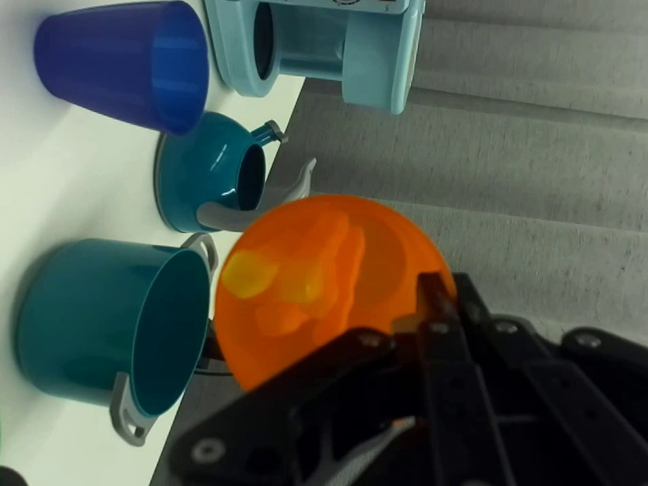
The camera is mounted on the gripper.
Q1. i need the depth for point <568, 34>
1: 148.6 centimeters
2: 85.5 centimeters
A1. 1

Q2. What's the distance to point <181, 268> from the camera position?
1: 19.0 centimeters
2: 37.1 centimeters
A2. 2

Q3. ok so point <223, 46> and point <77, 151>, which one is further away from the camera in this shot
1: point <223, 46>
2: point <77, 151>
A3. 1

